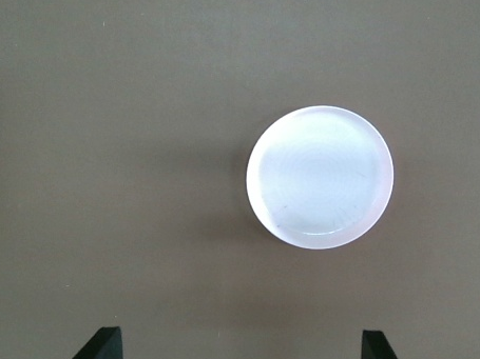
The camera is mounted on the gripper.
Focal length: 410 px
Prompt: Measure the sideways offset of the white plate at pixel 320,173 from the jaws. Report lengths in metres.
Response: 0.075 metres right.

Prompt: Work out whether, in its camera frame, the gripper shifts up or down to point straight at the white plate at pixel 320,173.
Response: It's up.

Prompt: How far forward is the white plate at pixel 320,173, measured from the fingertips along where the gripper points in metres?
Response: 0.369 metres or so.

